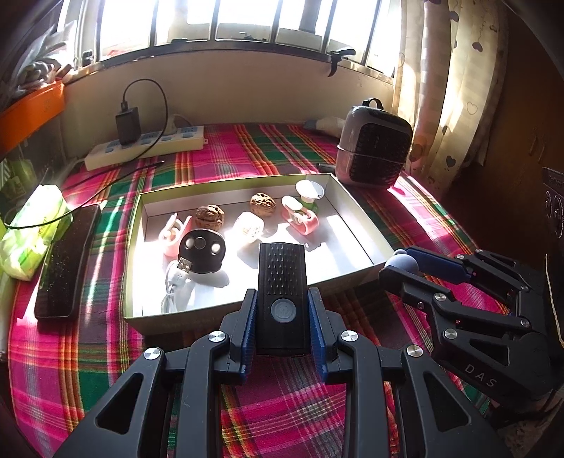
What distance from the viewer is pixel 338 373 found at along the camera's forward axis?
6.4 cm

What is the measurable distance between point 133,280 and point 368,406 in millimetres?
179

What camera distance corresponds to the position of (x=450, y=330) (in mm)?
74

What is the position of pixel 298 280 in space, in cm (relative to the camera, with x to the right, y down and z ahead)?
(0.9, 2.2, 11.7)

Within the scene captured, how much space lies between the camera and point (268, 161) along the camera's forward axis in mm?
357

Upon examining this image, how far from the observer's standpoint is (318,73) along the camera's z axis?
0.434 meters

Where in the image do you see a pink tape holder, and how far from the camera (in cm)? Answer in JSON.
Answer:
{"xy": [300, 218], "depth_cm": 23.2}

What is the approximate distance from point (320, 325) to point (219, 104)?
51.9cm

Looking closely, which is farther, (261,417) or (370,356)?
(261,417)

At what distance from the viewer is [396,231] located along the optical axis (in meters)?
0.277

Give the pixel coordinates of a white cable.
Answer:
[176, 282]

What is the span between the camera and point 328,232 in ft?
0.825

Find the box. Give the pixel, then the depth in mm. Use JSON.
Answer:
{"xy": [353, 218], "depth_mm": 252}

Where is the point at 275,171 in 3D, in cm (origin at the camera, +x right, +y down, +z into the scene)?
(-1.0, -10.7, 33.2)

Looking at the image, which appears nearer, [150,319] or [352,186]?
[150,319]

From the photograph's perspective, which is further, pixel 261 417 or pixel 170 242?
pixel 170 242

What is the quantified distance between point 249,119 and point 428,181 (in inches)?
31.61

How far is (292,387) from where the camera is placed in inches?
5.35

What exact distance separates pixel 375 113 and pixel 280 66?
0.310 metres

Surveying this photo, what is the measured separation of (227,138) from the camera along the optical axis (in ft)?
1.341

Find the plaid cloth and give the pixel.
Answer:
[106,370]

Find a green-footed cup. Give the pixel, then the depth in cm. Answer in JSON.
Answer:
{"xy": [309, 193], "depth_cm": 24.5}

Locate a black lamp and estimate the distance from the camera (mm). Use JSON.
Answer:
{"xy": [282, 299], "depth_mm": 108}
